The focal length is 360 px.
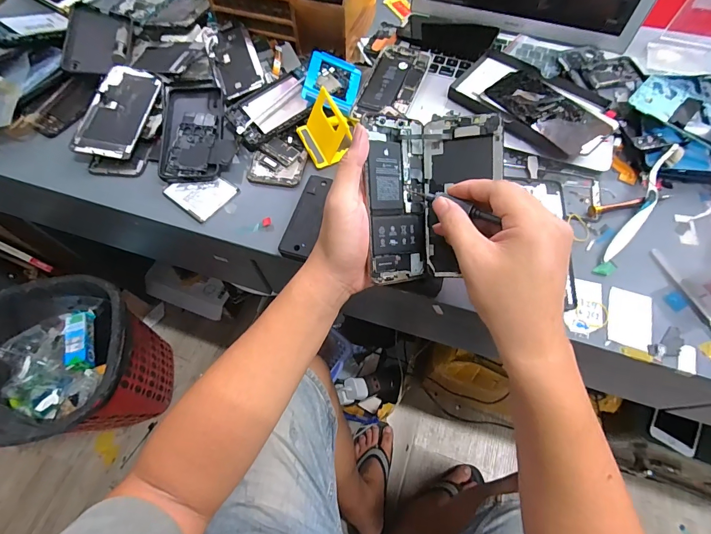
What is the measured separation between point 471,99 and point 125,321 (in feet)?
2.581

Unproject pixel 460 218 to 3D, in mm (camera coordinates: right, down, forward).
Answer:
(86, -40, 297)

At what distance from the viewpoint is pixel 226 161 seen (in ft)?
1.480

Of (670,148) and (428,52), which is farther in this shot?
(428,52)

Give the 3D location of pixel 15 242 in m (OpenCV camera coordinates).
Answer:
(-0.829, -0.060, 0.878)

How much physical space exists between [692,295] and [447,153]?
292mm

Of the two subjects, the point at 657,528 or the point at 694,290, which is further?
the point at 657,528

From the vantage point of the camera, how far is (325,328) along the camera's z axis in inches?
13.94

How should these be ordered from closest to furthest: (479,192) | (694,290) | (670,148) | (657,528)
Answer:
1. (479,192)
2. (694,290)
3. (670,148)
4. (657,528)

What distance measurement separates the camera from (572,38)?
534mm

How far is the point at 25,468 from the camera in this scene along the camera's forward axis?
95.2 centimetres

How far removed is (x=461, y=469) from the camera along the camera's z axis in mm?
911

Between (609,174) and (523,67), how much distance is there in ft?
0.614

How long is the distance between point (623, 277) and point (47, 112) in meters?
0.746

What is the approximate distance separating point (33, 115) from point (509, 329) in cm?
63.8

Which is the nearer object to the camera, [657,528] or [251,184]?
[251,184]

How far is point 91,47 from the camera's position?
518mm

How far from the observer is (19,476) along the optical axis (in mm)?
943

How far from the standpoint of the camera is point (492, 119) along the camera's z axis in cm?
33.3

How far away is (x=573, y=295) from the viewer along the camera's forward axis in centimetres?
37.0

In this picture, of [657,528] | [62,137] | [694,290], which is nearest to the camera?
[694,290]

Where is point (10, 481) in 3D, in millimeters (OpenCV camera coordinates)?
(-902, 560, 942)

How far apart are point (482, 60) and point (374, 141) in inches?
11.99
